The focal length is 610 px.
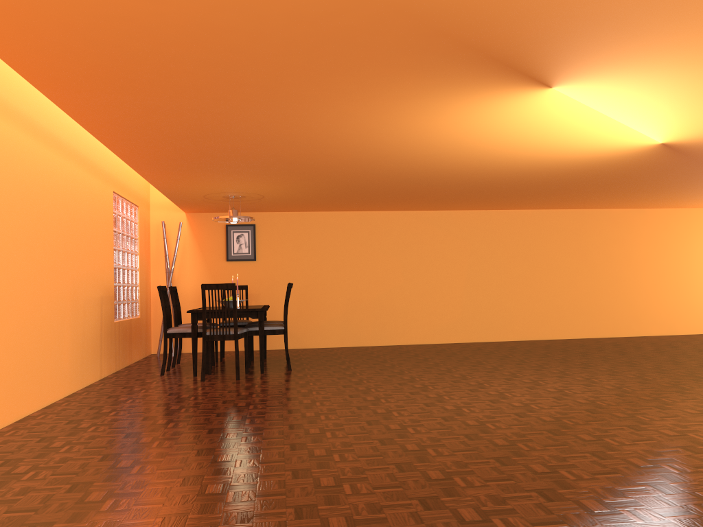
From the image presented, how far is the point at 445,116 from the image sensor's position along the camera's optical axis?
353 cm

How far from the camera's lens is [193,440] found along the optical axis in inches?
118

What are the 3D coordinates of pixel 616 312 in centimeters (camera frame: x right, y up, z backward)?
(353, -65, -810)

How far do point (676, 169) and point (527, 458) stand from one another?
3.94 meters

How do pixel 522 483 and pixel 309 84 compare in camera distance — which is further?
pixel 309 84

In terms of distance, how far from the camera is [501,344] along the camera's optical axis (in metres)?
7.53

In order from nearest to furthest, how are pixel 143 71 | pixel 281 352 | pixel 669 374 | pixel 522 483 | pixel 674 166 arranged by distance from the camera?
1. pixel 522 483
2. pixel 143 71
3. pixel 669 374
4. pixel 674 166
5. pixel 281 352

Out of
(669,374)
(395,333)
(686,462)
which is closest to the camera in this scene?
(686,462)

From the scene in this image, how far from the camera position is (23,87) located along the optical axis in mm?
3773

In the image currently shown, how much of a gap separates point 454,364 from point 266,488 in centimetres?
365

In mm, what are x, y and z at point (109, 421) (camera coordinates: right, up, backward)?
(-1390, -909, -3497)

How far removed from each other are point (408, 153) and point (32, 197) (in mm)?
2555

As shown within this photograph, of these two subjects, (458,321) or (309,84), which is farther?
(458,321)

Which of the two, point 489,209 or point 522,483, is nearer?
point 522,483

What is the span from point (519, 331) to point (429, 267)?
1446 millimetres

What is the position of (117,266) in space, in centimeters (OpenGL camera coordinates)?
(-230, -3, -596)

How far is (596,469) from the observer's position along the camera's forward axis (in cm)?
238

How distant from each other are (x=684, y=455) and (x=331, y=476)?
1.47 metres

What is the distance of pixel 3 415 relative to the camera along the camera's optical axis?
3.41 m

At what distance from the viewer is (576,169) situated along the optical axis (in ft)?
17.4

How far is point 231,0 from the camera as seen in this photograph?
2062mm

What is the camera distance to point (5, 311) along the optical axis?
11.3 ft

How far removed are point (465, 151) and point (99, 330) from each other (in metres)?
3.41
